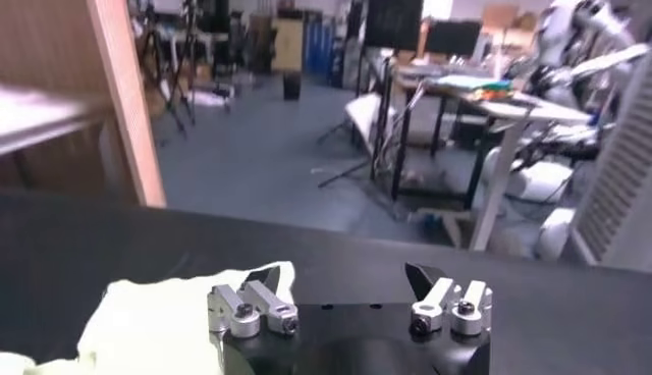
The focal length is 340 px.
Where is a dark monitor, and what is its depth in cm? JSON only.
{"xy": [451, 39], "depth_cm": 327.0}
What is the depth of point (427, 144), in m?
3.292
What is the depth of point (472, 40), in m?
3.252
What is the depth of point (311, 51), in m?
7.093
